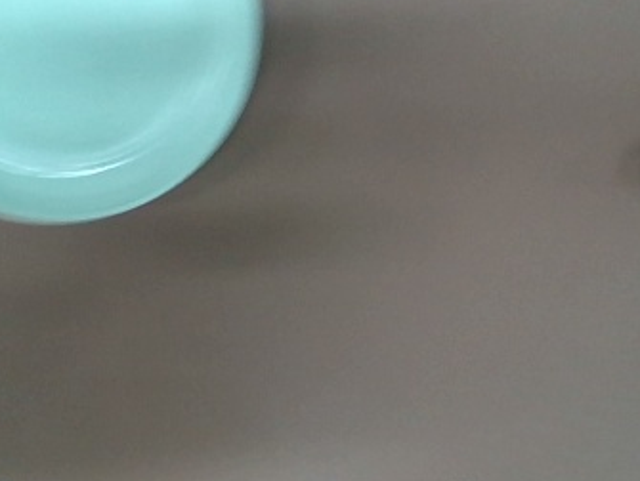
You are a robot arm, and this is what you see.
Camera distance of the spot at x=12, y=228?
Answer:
Approximately 39.7cm.
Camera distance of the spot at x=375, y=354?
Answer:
Approximately 46.7cm.
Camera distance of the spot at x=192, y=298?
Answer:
Approximately 43.2cm.
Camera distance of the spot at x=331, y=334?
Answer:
Approximately 45.6cm.
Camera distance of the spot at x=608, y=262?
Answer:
Approximately 46.4cm.
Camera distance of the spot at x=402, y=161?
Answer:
Approximately 41.5cm.
